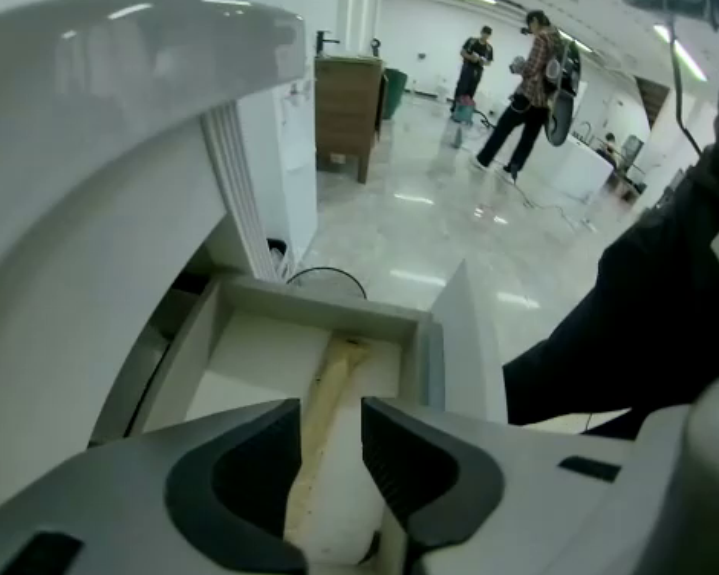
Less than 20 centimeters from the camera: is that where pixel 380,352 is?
no
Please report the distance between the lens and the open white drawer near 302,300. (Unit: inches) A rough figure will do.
Maybe 9 inches.
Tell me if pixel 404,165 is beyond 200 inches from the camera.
no
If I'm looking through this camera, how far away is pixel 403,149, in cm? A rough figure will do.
203 centimeters or so.
